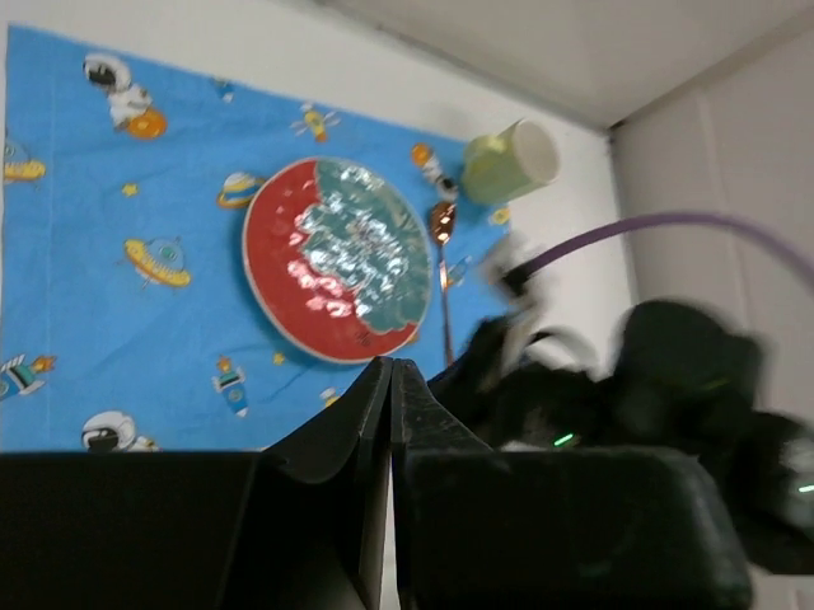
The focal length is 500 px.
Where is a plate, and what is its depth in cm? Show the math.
Pixel: (337, 261)
Endpoints: (273, 176), (403, 344)
Size in pixels = √((403 − 273)² + (344 − 176)²) = 212 px
Physical size ≈ 21.4 cm
Depth = focal length × physical size / size in pixels = 500 × 21.4 / 212 = 50.5 cm
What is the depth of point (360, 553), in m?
0.081
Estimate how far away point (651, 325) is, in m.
0.249
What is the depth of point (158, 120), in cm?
44.8
